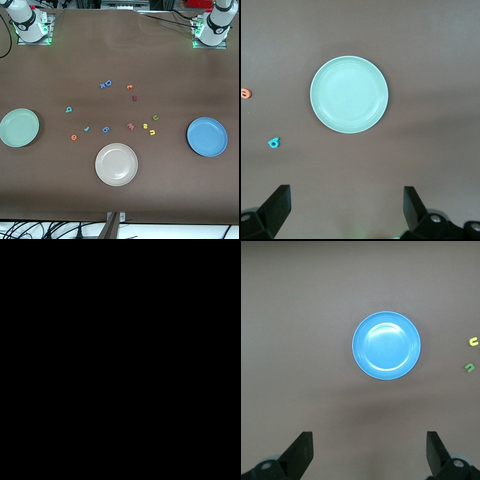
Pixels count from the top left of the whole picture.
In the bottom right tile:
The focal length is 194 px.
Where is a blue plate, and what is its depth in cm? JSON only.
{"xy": [386, 345], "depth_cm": 57.6}
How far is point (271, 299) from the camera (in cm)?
56.3
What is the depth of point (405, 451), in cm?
62.3
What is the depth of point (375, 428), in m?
0.612
